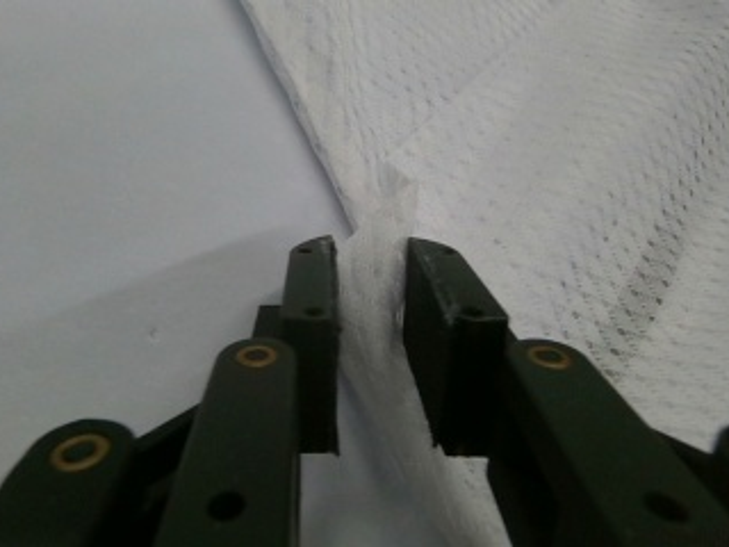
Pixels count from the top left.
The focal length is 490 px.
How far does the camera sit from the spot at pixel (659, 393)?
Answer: ~0.136 m.
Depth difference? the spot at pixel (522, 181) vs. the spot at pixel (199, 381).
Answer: ~0.042 m.
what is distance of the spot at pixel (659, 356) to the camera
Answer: ~0.141 m.
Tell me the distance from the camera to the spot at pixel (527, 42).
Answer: ~0.179 m.
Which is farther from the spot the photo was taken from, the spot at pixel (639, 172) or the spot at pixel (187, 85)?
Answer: The spot at pixel (639, 172).
